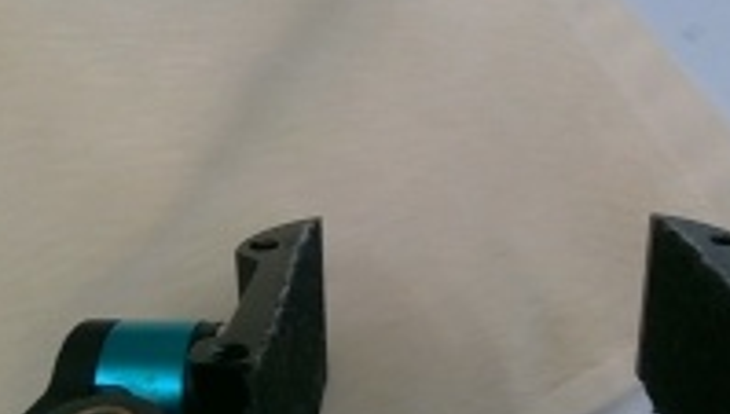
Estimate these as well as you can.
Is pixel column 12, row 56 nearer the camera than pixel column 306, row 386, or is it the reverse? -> pixel column 306, row 386
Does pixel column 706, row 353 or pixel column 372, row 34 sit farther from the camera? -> pixel column 372, row 34
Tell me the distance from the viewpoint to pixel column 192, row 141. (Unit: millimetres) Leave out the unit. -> 160
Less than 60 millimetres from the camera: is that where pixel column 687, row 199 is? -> No
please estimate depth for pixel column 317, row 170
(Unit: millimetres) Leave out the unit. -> 156
